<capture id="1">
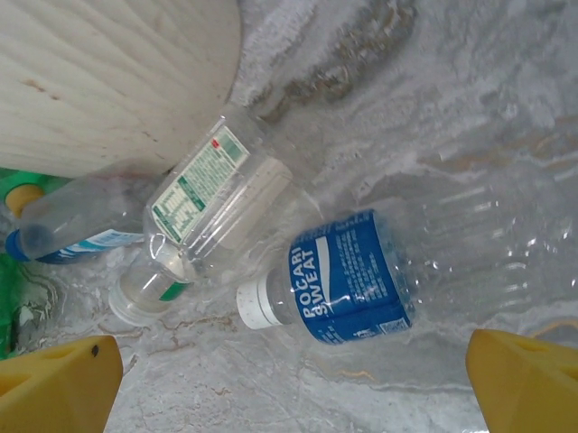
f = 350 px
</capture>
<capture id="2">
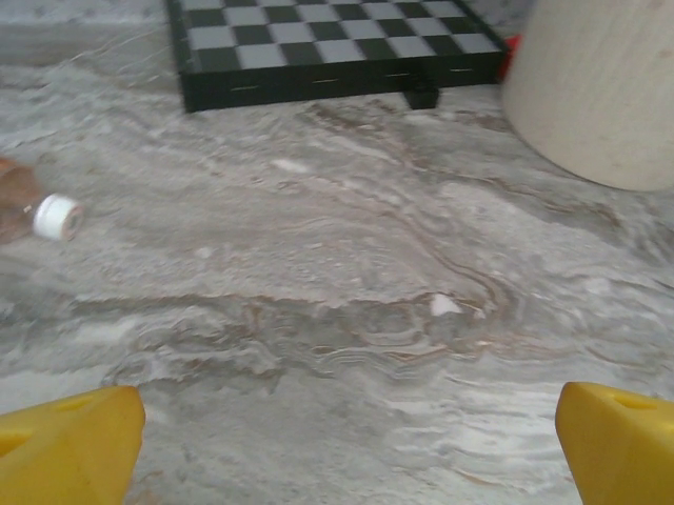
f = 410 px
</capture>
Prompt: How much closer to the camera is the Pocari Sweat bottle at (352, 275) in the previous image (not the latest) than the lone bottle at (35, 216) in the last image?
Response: 117 mm

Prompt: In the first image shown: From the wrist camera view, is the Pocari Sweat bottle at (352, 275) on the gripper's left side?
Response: no

